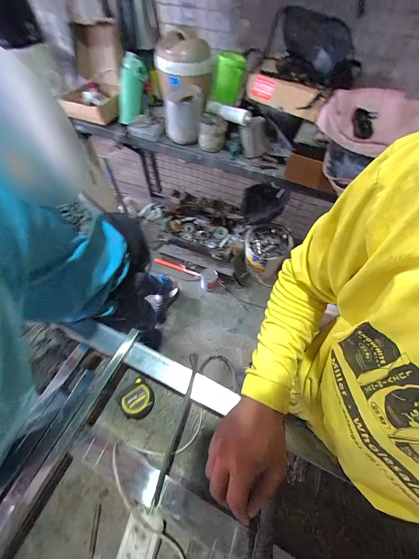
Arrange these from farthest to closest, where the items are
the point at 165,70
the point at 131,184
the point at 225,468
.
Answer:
the point at 131,184 > the point at 165,70 > the point at 225,468

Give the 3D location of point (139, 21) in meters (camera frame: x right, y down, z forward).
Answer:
(-0.269, -0.992, 0.860)

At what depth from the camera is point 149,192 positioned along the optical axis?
5.916ft

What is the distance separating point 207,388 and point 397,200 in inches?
17.81

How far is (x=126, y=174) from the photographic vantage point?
169.5 centimetres

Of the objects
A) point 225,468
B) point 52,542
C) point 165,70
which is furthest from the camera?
point 165,70

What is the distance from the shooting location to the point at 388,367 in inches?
7.71

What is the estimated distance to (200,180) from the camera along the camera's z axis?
1600 mm

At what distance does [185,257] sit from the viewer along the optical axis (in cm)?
149.7

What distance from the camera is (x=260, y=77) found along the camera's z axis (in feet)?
2.660

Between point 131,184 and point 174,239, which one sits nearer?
point 174,239

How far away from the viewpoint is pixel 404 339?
7.03 inches

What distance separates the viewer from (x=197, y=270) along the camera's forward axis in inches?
59.98

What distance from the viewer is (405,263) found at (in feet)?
0.578

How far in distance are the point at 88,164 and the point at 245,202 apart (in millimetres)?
1148

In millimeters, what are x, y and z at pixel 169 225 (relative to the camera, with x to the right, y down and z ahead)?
(-280, -374, 1554)

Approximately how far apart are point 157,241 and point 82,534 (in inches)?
61.10

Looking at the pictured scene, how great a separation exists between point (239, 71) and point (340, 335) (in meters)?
1.165

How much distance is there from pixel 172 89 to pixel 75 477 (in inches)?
49.98

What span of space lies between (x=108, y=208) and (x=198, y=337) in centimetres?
143.5

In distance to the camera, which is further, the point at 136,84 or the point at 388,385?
the point at 136,84

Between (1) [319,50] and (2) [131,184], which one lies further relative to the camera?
(2) [131,184]

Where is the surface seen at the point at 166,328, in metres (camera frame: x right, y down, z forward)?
(-0.258, 0.288, 1.328)
